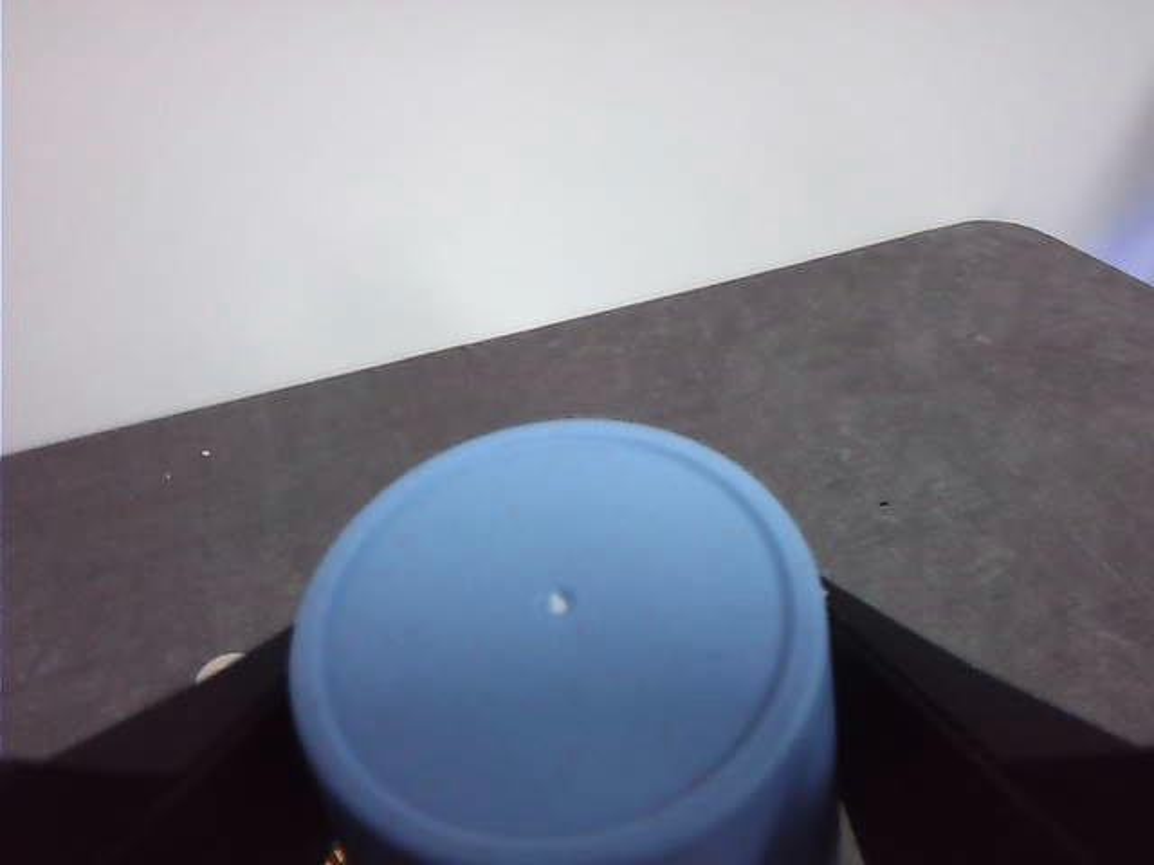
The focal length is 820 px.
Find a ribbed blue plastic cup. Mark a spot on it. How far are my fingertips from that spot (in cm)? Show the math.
Where the fingertips would meet: pixel (590, 599), depth ≈ 13.3 cm
Ribbed blue plastic cup: pixel (563, 640), depth ≈ 8.6 cm
Ahead = object depth − fingertip depth = 8.6 − 13.3 = -4.7 cm
Right of the fingertips ≈ -0.3 cm
Down from the fingertips ≈ -0.5 cm
Total distance = √(ahead² + right² + down²) = √((-4.7)² + (-0.3)² + (-0.5)²) = 4.7 cm
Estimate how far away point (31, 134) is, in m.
0.46
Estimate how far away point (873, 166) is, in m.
0.70
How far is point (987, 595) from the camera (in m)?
0.45
